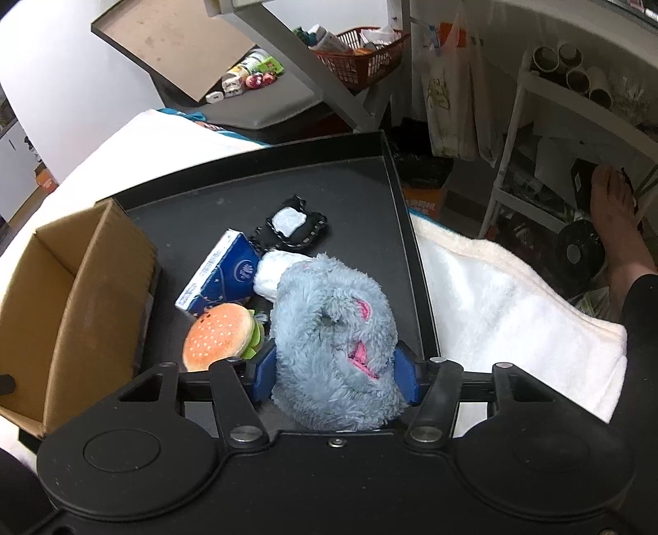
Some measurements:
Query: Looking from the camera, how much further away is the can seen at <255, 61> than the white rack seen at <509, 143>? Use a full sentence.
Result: Relative to the camera, the can seen at <255, 61> is deeper than the white rack seen at <509, 143> by 0.198 m.
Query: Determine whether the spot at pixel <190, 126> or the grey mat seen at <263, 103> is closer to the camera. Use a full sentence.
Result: Of the spot at pixel <190, 126> and the grey mat seen at <263, 103>, the camera is closer to the spot at pixel <190, 126>.
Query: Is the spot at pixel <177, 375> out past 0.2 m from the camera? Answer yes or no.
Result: No
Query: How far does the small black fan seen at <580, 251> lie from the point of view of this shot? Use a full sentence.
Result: The small black fan seen at <580, 251> has a depth from the camera of 0.379 m.
